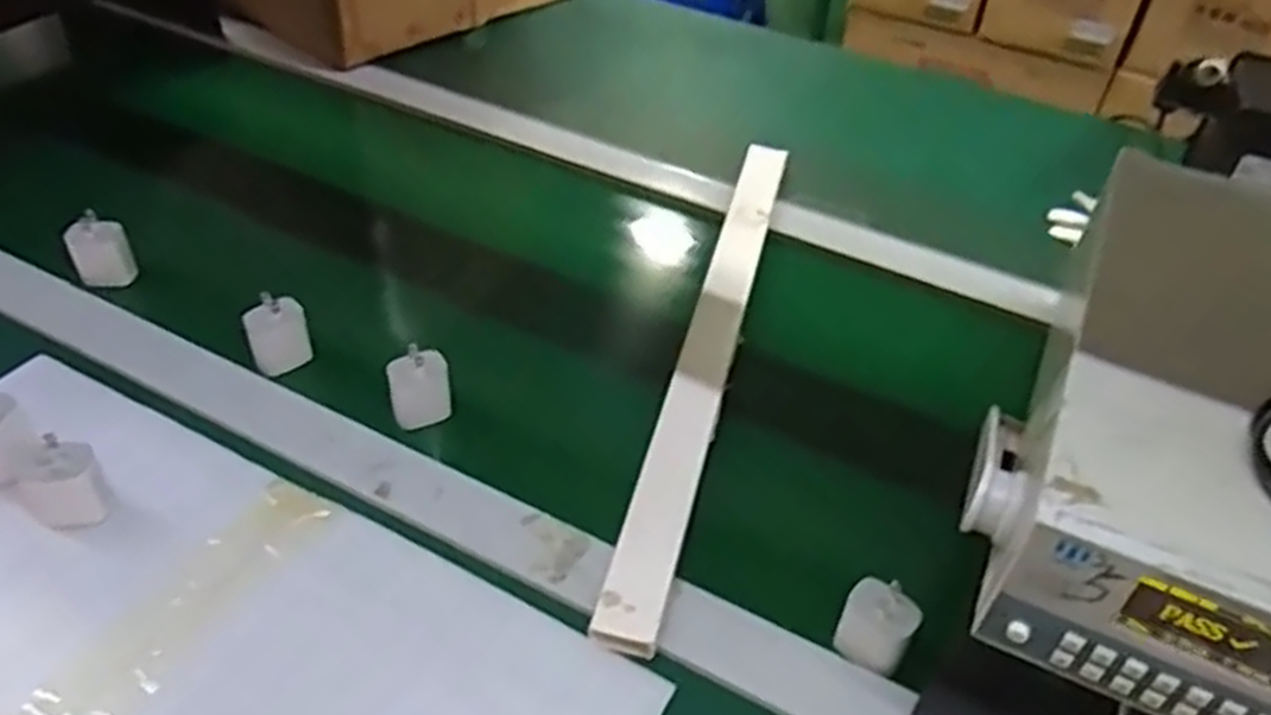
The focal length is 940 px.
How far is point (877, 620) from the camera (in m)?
0.54
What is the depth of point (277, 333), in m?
0.71
